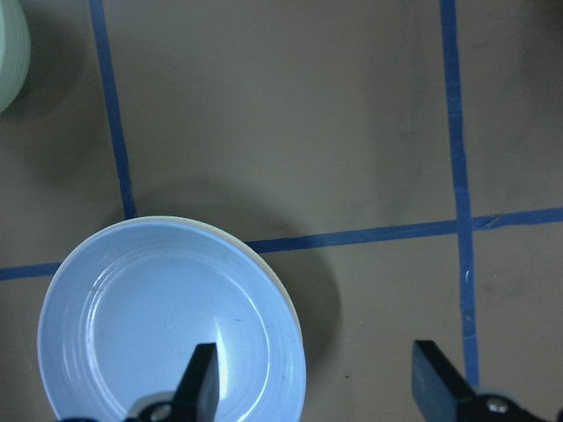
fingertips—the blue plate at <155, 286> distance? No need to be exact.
18 cm
